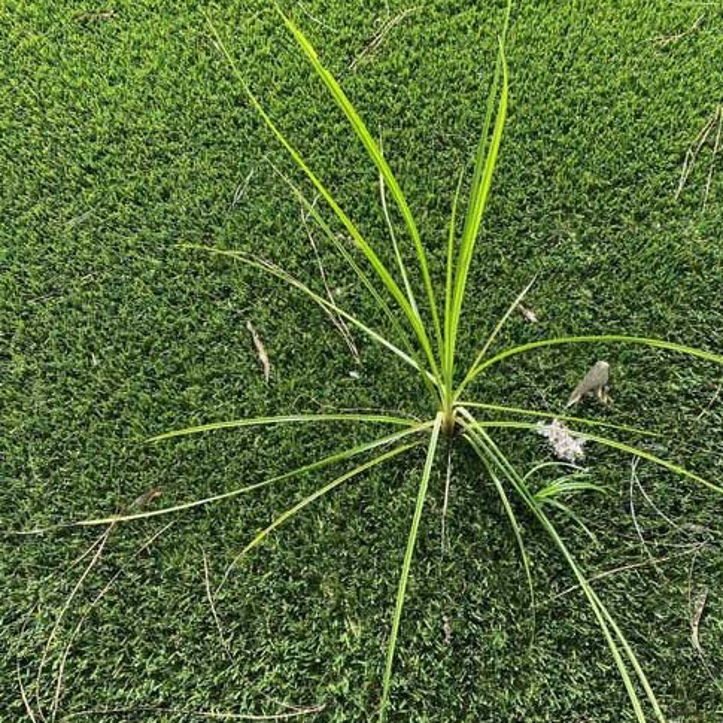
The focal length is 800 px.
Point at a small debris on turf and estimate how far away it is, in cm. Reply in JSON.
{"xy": [260, 349], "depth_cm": 54.6}
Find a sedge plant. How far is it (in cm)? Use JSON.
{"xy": [452, 398], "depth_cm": 47.5}
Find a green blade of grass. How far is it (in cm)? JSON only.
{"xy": [617, 652], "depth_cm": 44.2}
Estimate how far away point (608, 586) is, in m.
0.482
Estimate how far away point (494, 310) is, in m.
0.562
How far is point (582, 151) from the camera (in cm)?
61.8
